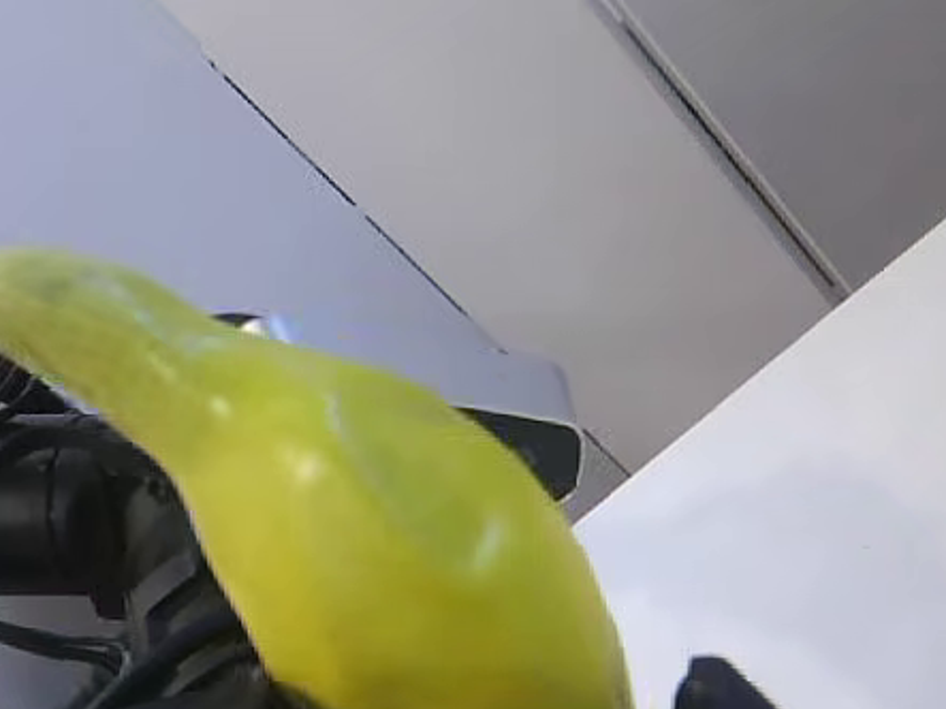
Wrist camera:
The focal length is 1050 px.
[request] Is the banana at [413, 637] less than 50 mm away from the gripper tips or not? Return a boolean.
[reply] True
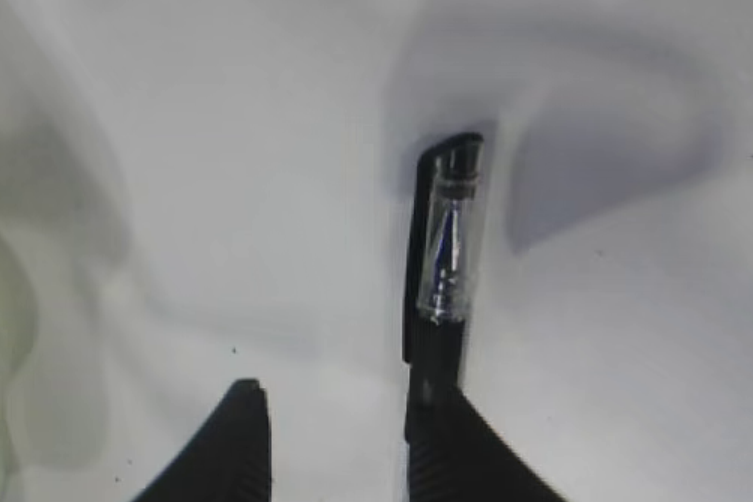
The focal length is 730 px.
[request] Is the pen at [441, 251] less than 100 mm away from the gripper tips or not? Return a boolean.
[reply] True
